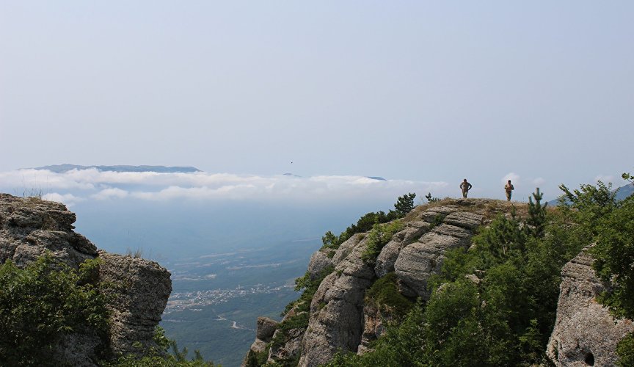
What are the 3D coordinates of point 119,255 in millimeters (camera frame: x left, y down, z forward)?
(8083, 2924, 18531)

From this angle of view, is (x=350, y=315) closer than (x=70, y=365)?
No

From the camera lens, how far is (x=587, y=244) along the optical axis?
78.5ft

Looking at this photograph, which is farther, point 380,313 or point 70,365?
point 380,313

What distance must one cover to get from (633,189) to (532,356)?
31.7ft

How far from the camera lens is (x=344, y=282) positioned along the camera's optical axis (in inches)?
1547

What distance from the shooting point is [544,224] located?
30188mm

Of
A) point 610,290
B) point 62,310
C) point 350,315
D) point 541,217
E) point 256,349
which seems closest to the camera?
point 62,310

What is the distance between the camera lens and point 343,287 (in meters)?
38.9

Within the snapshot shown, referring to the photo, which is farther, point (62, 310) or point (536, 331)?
point (536, 331)

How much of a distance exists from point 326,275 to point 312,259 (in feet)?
30.6

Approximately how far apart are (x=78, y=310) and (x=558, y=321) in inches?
764

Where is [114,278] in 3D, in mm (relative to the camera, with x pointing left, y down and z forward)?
(8006, 3763, 17953)

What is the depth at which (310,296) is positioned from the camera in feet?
153

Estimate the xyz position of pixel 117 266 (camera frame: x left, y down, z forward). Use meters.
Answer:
(8.04, 3.32, 18.23)

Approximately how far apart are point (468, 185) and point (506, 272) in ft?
77.7

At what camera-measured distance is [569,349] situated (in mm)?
18000

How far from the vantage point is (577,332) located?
1786 cm

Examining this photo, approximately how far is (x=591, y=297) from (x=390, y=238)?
22904 mm

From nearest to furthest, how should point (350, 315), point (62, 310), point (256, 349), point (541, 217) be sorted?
1. point (62, 310)
2. point (541, 217)
3. point (350, 315)
4. point (256, 349)

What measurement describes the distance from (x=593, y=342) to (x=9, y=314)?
2055cm

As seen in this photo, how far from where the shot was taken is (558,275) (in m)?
23.6

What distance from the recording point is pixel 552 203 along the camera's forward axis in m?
52.6
